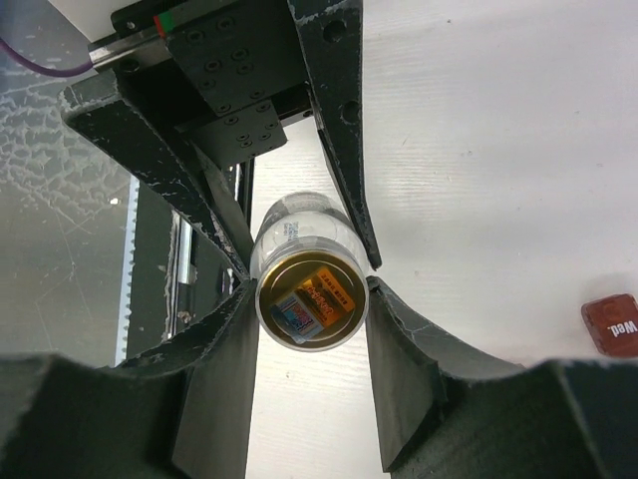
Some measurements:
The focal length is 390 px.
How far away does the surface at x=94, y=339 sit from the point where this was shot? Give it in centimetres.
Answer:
Roughly 39.4 cm.
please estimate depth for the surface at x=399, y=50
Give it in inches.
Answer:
Roughly 13.2 in.
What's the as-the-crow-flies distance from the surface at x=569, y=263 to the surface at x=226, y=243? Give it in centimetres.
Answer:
Roughly 25.0 cm.
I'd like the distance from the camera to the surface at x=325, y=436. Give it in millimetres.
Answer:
Roughly 319 mm.
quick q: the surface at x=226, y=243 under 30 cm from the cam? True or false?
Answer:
True.
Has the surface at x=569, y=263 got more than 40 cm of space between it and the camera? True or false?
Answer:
False.
